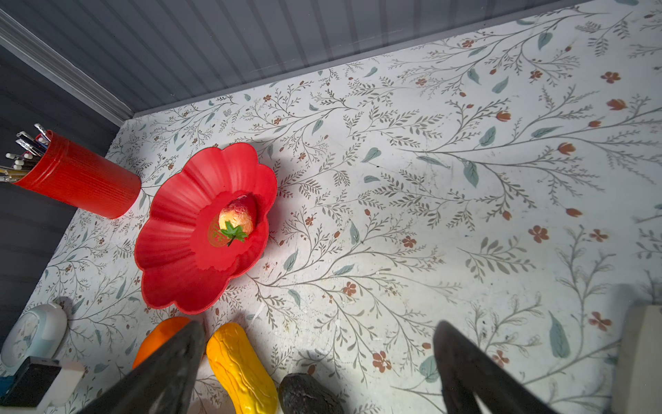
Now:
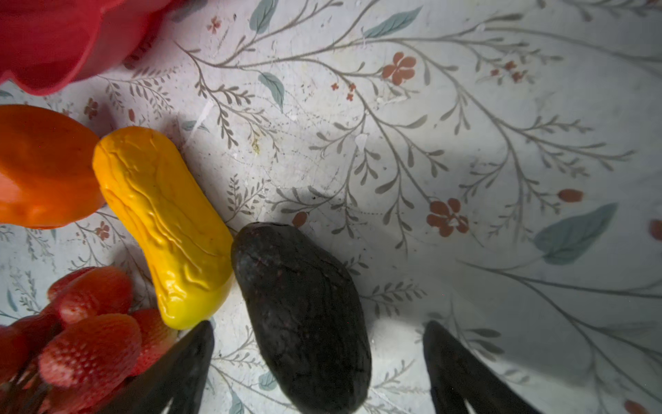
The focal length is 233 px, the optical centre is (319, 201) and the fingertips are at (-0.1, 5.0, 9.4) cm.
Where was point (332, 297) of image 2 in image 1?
[329, 411]
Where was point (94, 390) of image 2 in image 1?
out of view
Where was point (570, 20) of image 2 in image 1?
[406, 271]
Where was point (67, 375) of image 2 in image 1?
out of view
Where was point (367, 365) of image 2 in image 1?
out of view
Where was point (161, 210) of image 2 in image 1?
[244, 371]
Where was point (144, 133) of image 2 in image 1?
[232, 326]
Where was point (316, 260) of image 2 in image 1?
[320, 391]
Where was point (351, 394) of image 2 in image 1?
out of view
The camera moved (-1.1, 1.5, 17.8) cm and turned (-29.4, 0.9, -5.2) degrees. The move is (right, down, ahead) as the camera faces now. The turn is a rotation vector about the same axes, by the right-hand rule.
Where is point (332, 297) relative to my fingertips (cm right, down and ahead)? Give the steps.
Same point in image 1: (329, 411)
Lens distortion: small, but non-square pixels can throw off triangulation
Depth by eye ≈ 9.9 cm
Right of the camera ≈ 0.6 cm
Down from the camera ≈ 3.9 cm
Offset = (right, down, depth) - fingertips = (0.6, 3.9, 9.9) - (-0.1, 5.0, 9.4) = (0.7, -1.1, 0.5) cm
Between the fingers? maybe
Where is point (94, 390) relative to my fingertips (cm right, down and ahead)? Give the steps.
Same point in image 1: out of view, so can't triangulate
Depth by eye ≈ 10.9 cm
Right of the camera ≈ -10.5 cm
Down from the camera ≈ 8.3 cm
Offset = (right, down, depth) - fingertips = (-10.5, 8.3, 10.9) - (-0.1, 5.0, 9.4) = (-10.4, 3.3, 1.5) cm
Between the fingers? no
